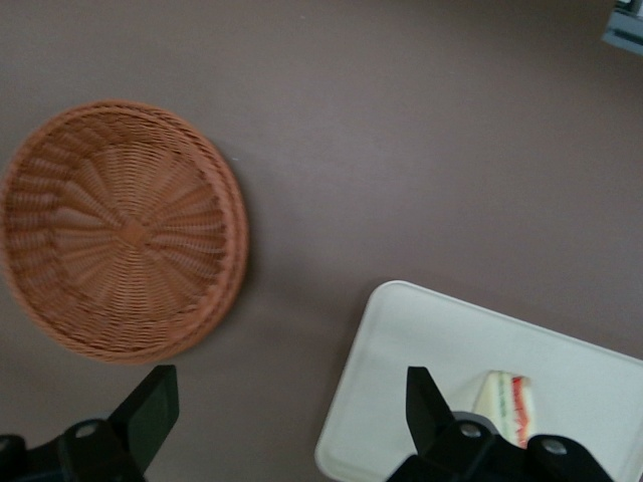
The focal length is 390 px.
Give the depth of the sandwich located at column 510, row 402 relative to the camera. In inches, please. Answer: 17.9 in
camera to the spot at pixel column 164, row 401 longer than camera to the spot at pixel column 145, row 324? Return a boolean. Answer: false
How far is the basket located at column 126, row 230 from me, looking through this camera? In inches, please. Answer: 18.5 in
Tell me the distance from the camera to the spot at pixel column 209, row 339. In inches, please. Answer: 19.2 in
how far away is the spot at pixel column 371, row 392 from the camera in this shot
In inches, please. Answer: 19.0 in
